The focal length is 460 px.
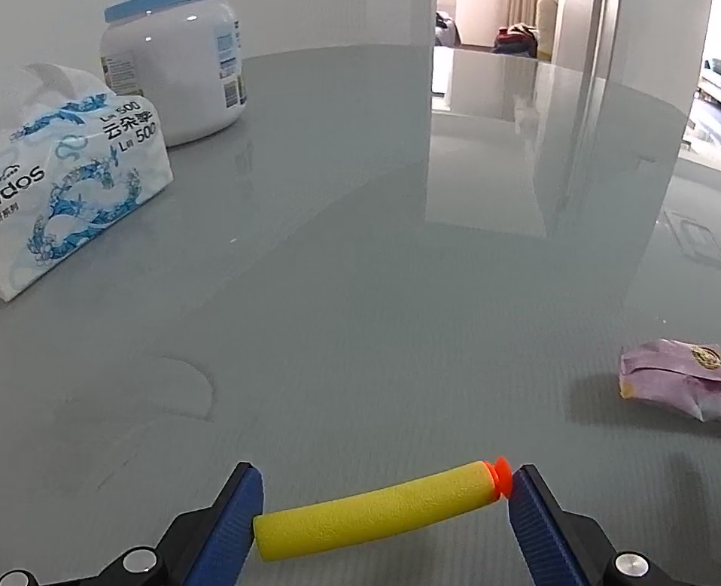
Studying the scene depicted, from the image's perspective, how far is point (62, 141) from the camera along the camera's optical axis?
0.247 m

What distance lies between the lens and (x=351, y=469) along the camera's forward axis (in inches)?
6.10

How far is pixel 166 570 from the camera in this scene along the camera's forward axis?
67mm

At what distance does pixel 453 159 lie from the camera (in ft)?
1.180

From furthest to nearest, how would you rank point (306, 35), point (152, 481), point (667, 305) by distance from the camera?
point (306, 35) > point (667, 305) > point (152, 481)

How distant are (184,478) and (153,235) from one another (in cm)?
18.7

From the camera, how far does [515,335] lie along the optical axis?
0.669 feet

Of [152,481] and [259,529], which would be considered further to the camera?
[152,481]

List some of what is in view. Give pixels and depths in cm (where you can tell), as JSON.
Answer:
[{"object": "blue lid", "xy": [165, 0], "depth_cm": 33.8}, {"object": "grey glass table", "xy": [386, 272]}, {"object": "white tissue pack", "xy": [65, 180], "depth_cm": 25.0}]

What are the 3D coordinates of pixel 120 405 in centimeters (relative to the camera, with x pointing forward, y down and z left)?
(17.9, 4.6, 10.7)

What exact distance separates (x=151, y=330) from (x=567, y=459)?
19.8 cm

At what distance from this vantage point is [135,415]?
0.175 metres

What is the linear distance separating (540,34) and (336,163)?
11.670ft

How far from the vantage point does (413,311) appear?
8.56 inches

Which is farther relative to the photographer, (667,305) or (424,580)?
(667,305)

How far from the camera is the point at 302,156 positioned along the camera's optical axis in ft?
1.212

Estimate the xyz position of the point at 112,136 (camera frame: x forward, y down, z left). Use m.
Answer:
(0.272, -0.112, 0.170)

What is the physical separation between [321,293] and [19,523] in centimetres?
18.0
